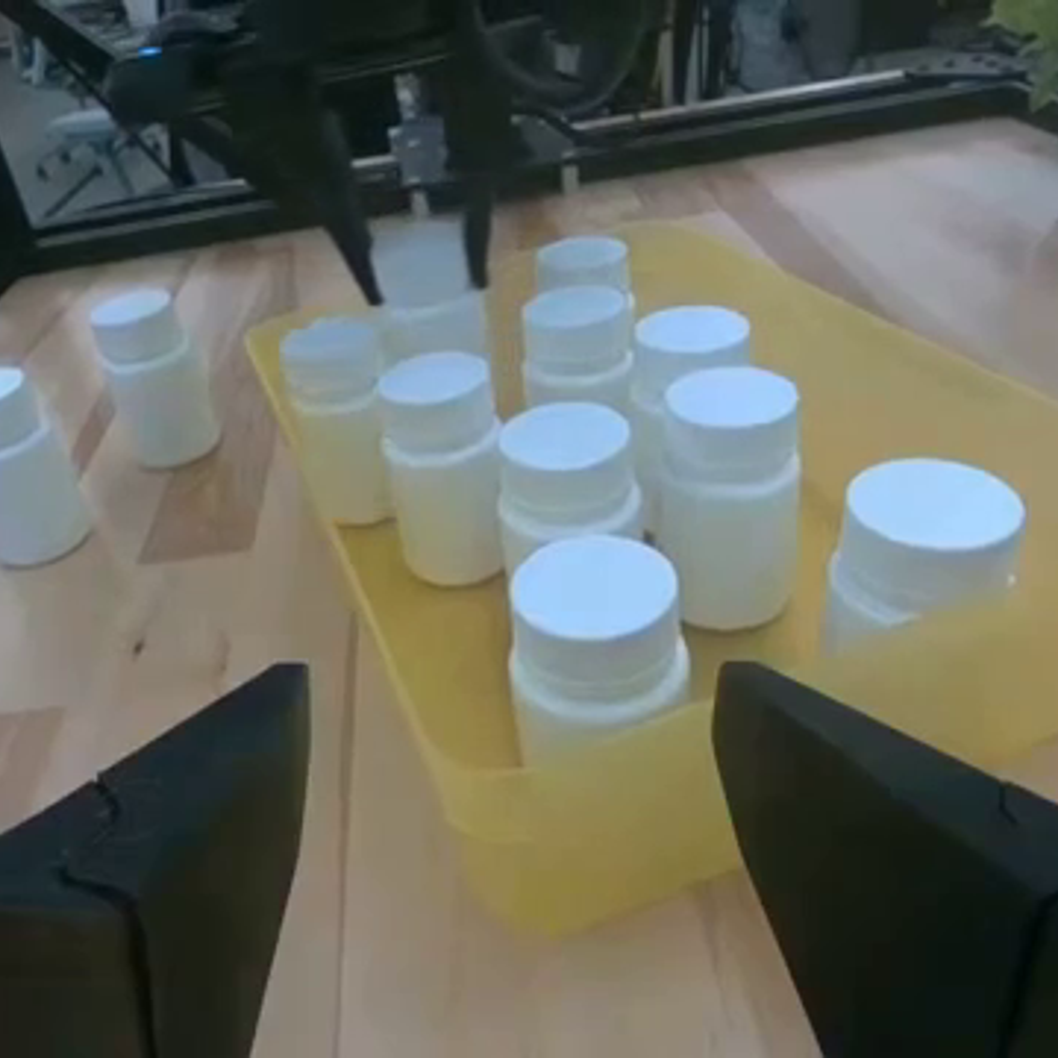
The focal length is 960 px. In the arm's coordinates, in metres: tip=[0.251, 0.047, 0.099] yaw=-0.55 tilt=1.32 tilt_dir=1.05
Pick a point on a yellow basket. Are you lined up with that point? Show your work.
Yellow basket: at (592, 833)
Where the gripper would land if lowered straight down: below the picture
Error right in the picture ≈ 0.012 m
Error up in the picture ≈ 0.045 m
Picture right, in the arm's axes = (cos(yaw), sin(yaw)) = (cos(-0.55), sin(-0.55)) = (0.853, -0.523)
Picture up, in the arm's axes = (-sin(yaw), cos(yaw)) = (0.523, 0.853)
Move = error right * picture right + error up * picture up = 0.012 * (0.853, -0.523) + 0.045 * (0.523, 0.853) = (0.034, 0.032) m
Target = tip + move = (0.251, 0.047) + (0.034, 0.032) = (0.285, 0.079) m
Length of the move = sqrt(0.034^2 + 0.032^2) = 0.047 m
Lined up (within 0.02 m)? 0.047 >= 0.02, so no
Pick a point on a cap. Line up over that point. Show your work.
Cap: at (136, 321)
Where the gripper would land if lowered straight down: below the picture
Error right in the picture ≈ -0.138 m
Error up in the picture ≈ 0.293 m
Picture right, in the arm's axes = (cos(yaw), sin(yaw)) = (cos(-0.55), sin(-0.55)) = (0.853, -0.523)
Picture up, in the arm's axes = (-sin(yaw), cos(yaw)) = (0.523, 0.853)
Move = error right * picture right + error up * picture up = -0.138 * (0.853, -0.523) + 0.293 * (0.523, 0.853) = (0.036, 0.322) m
Target = tip + move = (0.251, 0.047) + (0.036, 0.322) = (0.287, 0.369) m
Length of the move = sqrt(0.036^2 + 0.322^2) = 0.324 m
Lined up before moving (within 0.02 m)? 0.324 >= 0.02, so no
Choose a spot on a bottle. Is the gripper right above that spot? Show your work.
Bottle: at (730, 427)
Where the gripper would land if lowered straight down: below the picture
Error right in the picture ≈ 0.063 m
Error up in the picture ≈ 0.142 m
Picture right, in the arm's axes = (cos(yaw), sin(yaw)) = (cos(-0.55), sin(-0.55)) = (0.853, -0.523)
Picture up, in the arm's axes = (-sin(yaw), cos(yaw)) = (0.523, 0.853)
Move = error right * picture right + error up * picture up = 0.063 * (0.853, -0.523) + 0.142 * (0.523, 0.853) = (0.128, 0.088) m
Target = tip + move = (0.251, 0.047) + (0.128, 0.088) = (0.379, 0.135) m
Length of the move = sqrt(0.128^2 + 0.088^2) = 0.155 m
Lined up (within 0.02 m)? 0.155 >= 0.02, so no
